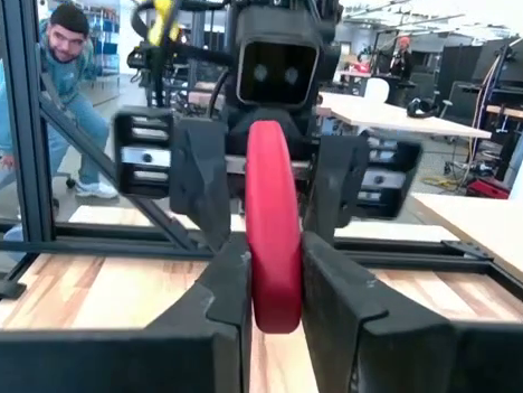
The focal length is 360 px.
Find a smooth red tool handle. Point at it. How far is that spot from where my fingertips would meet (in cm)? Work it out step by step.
Where the fingertips would meet: pixel (269, 254), depth ≈ 10.9 cm
Smooth red tool handle: pixel (272, 200), depth ≈ 10.2 cm
Forward = object depth - fingertip depth = 10.2 - 10.9 = -0.7 cm
Right of the fingertips ≈ 0.0 cm
Down from the fingertips ≈ -1.6 cm
Distance = √(forward² + right² + down²) = √((-0.7)² + 0.0² + (-1.6)²) = 1.7 cm
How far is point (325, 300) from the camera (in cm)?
7.6
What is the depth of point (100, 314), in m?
0.435
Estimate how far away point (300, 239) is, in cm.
10.0
